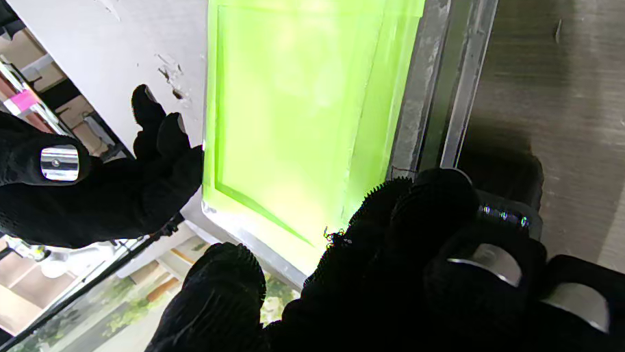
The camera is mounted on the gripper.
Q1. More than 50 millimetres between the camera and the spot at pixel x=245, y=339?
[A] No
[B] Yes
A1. B

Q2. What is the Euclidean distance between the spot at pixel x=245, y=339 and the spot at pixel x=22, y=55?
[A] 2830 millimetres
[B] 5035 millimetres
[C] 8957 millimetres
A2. A

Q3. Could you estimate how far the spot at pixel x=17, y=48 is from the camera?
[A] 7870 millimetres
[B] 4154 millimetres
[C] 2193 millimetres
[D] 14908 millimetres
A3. C

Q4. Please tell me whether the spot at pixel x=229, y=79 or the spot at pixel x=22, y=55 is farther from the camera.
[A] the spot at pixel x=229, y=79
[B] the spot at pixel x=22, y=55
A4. B

